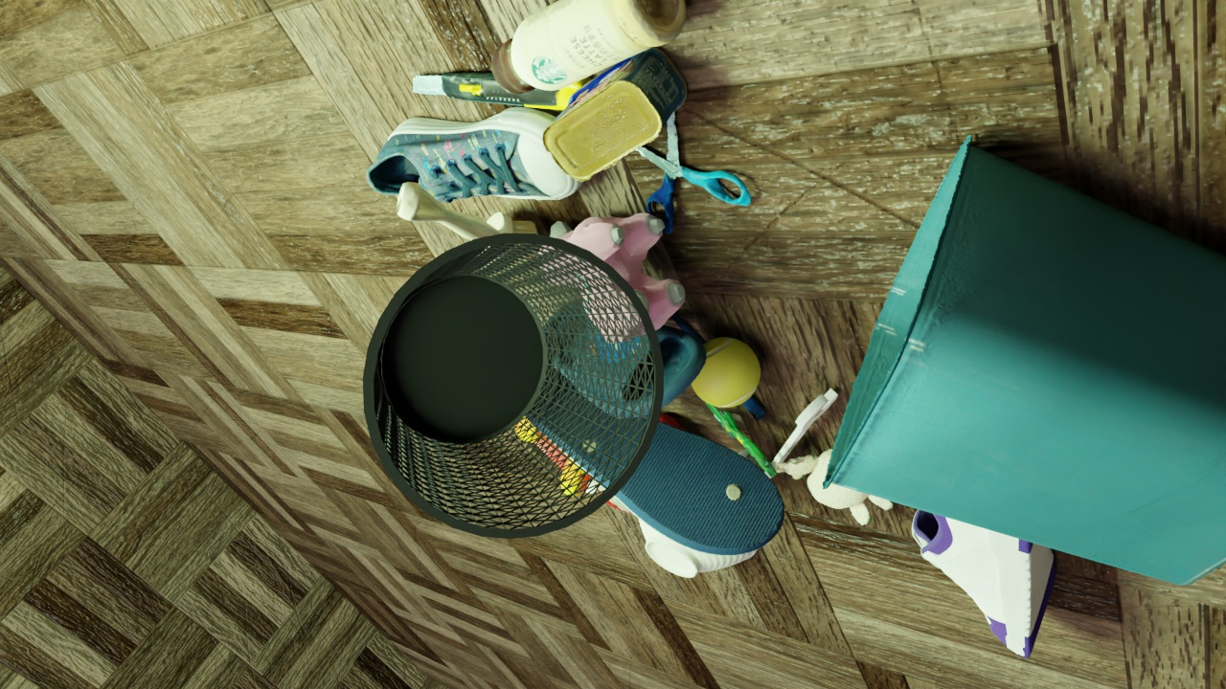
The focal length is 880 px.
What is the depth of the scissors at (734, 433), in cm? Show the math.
Opposite edges: (706, 399), (772, 477)
Real size across the view: about 10.2 cm
Size in the image = sqrt((772 - 706)^2 + (477 - 399)^2) = 102 px
Depth = focal length * real size / size in the image = 880 * 10.2 / 102 = 88.0 cm
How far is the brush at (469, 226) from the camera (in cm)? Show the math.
Opposite edges: (399, 188), (535, 234)
Real size across the view: about 12.1 cm
Size in the image = sqrt((535 - 399)^2 + (234 - 188)^2) = 144 px
Depth = focal length * real size / size in the image = 880 * 12.1 / 144 = 73.9 cm
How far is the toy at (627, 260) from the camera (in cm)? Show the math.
Opposite edges: (558, 221), (668, 320)
Real size across the view: about 13.1 cm
Size in the image = sqrt((668 - 558)^2 + (320 - 221)^2) = 148 px
Depth = focal length * real size / size in the image = 880 * 13.1 / 148 = 77.9 cm
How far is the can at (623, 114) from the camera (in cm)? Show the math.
Opposite edges: (550, 153), (681, 74)
Real size across the view: about 11.1 cm
Size in the image = sqrt((681 - 550)^2 + (153 - 74)^2) = 153 px
Depth = focal length * real size / size in the image = 880 * 11.1 / 153 = 63.8 cm
